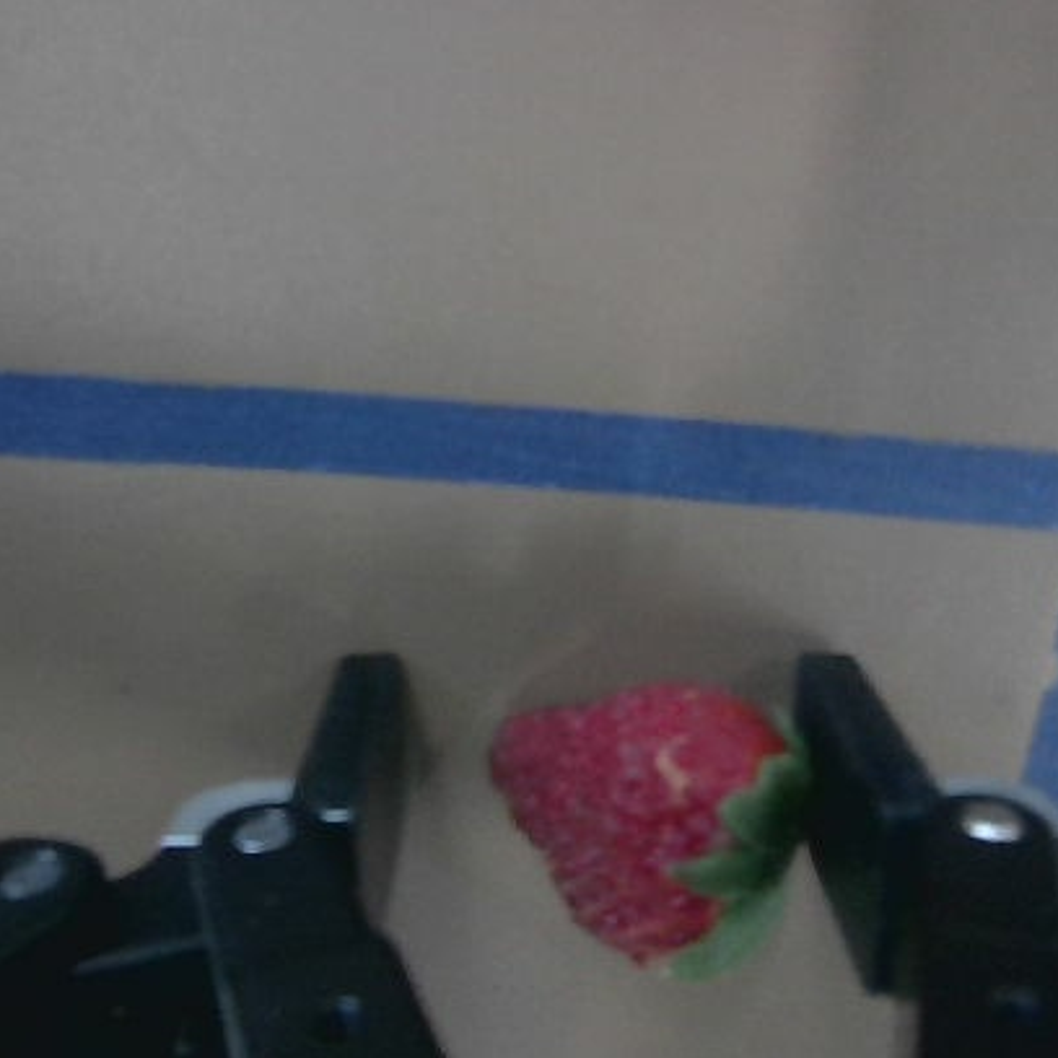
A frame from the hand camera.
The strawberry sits 13 cm from the camera.
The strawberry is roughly 4 cm across.
